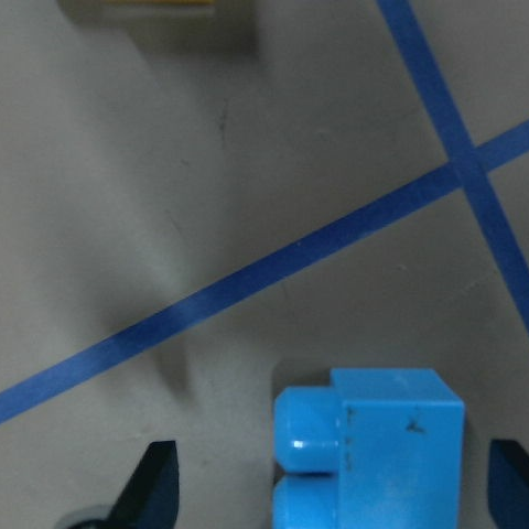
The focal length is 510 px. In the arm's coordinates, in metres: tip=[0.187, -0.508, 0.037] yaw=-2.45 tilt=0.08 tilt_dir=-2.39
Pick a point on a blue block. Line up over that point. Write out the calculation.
Blue block: at (368, 445)
Where the gripper would land: (336, 449)
Offset right in the picture ≈ 0.010 m
Offset up in the picture ≈ 0.004 m
Picture right, in the arm's axes = (cos(yaw), sin(yaw)) = (cos(-2.45), sin(-2.45)) = (-0.770, -0.638)
Picture up, in the arm's axes = (-sin(yaw), cos(yaw)) = (0.638, -0.770)
Move = offset right × picture right + offset up × picture up = 0.010 × (-0.770, -0.638) + 0.004 × (0.638, -0.770) = (-0.005, -0.009) m
Goal = tip + move = (0.187, -0.508) + (-0.005, -0.009) = (0.182, -0.517) m
Distance to move = √((-0.005)² + (-0.009)²) = 0.010 m
Lined up before the move (within 0.02 m)? 0.010 < 0.02, so yes
